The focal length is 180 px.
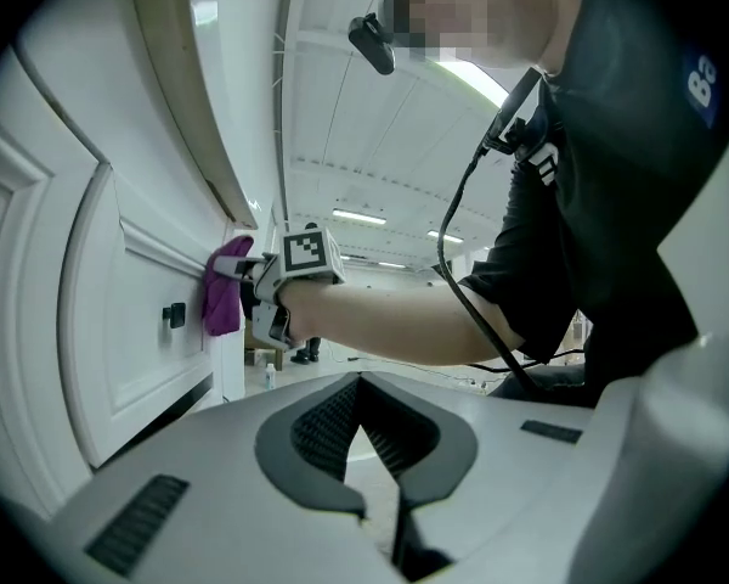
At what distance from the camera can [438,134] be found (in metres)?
1.956

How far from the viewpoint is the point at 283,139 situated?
186.5 centimetres

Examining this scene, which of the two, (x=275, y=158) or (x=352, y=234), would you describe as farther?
(x=352, y=234)

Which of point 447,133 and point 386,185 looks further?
point 386,185

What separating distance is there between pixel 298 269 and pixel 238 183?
0.629 ft

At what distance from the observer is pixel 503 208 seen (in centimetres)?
346.2

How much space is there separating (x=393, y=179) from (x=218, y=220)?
344.6cm

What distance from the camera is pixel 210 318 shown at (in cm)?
23.1

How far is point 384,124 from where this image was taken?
189.7 centimetres

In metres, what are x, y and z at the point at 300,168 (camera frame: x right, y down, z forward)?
(-1.028, -1.994, 2.510)

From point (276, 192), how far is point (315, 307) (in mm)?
3643

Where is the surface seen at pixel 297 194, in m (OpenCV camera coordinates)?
(-1.408, -2.044, 3.398)

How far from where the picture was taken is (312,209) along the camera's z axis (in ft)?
13.301

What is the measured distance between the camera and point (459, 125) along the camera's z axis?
68.65 inches

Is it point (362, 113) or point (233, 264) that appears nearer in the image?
point (233, 264)

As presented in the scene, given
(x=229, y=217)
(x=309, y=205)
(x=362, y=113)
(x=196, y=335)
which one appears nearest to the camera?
(x=196, y=335)

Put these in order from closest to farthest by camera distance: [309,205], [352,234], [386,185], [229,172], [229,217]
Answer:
[229,172] → [229,217] → [386,185] → [309,205] → [352,234]

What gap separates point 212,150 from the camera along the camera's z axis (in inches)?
6.08

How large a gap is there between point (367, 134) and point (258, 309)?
289.9 centimetres

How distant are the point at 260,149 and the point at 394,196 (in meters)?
2.646

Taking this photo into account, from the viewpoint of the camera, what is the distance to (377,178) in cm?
299.6

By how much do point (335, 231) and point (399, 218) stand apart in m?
1.848

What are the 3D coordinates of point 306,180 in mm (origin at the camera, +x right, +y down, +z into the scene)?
(-1079, -2084, 3004)
